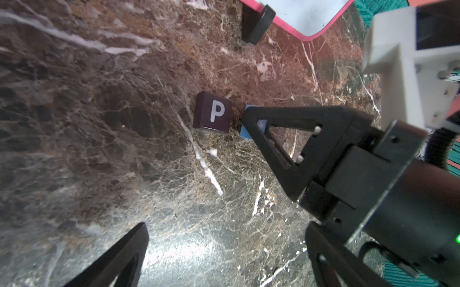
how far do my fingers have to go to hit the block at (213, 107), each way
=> left 1.1 centimeters, up 5.0 centimeters, forward 7.0 centimeters
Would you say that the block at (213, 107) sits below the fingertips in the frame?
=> no
